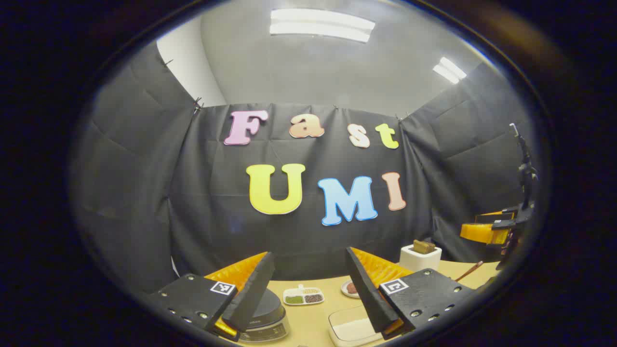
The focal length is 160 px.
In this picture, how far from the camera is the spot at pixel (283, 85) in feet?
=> 7.4 ft
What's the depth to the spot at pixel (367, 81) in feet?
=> 6.7 ft
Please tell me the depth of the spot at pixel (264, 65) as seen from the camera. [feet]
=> 5.9 ft
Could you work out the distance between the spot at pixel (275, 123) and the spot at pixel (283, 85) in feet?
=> 6.0 ft
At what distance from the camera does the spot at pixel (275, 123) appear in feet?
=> 3.6 ft
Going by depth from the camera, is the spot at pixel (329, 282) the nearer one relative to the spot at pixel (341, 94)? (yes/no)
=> yes
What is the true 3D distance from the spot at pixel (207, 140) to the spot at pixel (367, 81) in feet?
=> 8.6 ft
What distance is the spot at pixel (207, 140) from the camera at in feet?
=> 3.0 ft
